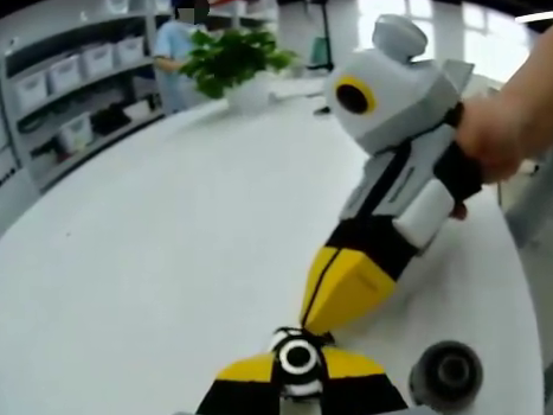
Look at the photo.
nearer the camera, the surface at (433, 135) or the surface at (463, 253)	the surface at (433, 135)
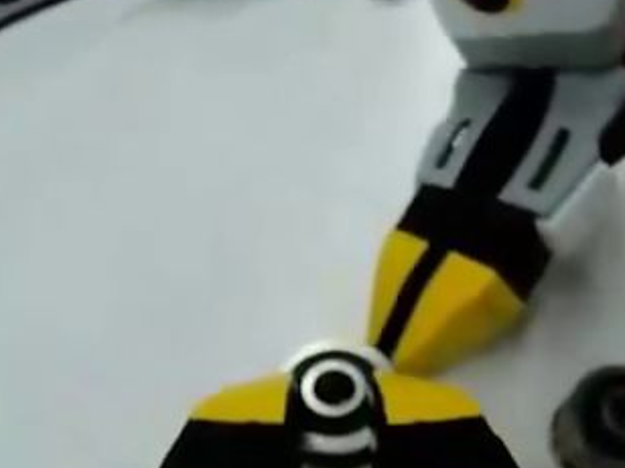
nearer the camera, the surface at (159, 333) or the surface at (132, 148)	the surface at (159, 333)
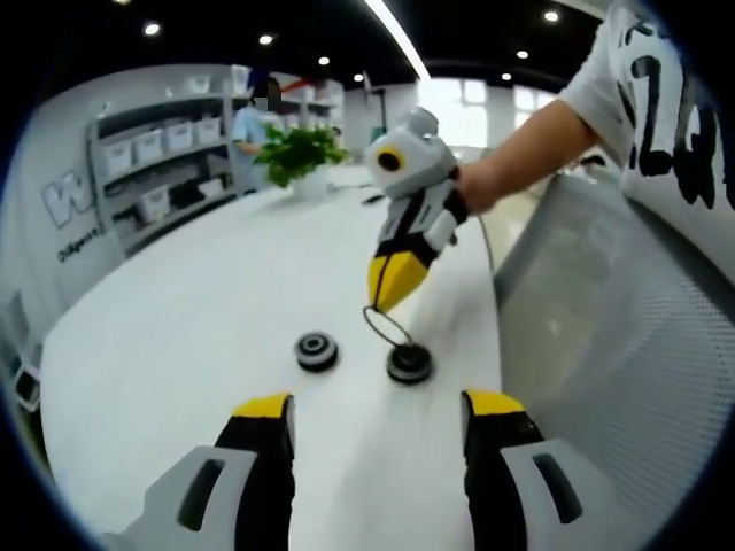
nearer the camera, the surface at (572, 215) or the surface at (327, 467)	the surface at (327, 467)
